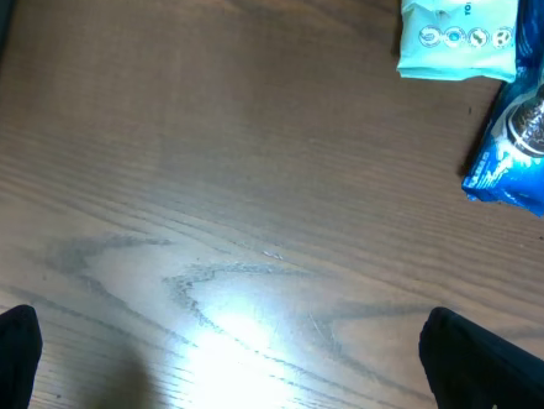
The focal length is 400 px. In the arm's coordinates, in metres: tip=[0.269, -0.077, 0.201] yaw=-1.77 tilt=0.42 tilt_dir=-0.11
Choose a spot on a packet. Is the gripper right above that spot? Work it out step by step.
Packet: pixel (459, 11)
Where the gripper would land: (235, 221)
Gap right in the image: about 0.146 m
Gap up in the image: about 0.143 m
Image right, in the arm's axes = (cos(yaw), sin(yaw)) = (cos(-1.77), sin(-1.77)) = (-0.198, -0.980)
Image up, in the arm's axes = (-sin(yaw), cos(yaw)) = (0.980, -0.198)
Move = gap right * image right + gap up * image up = 0.146 * (-0.198, -0.980) + 0.143 * (0.980, -0.198) = (0.111, -0.171) m
New position = tip + move = (0.269, -0.077) + (0.111, -0.171) = (0.380, -0.248) m
Distance to move = sqrt(0.111^2 + (-0.171)^2) = 0.204 m
Lined up (within 0.02 m)? 0.204 >= 0.02, so no
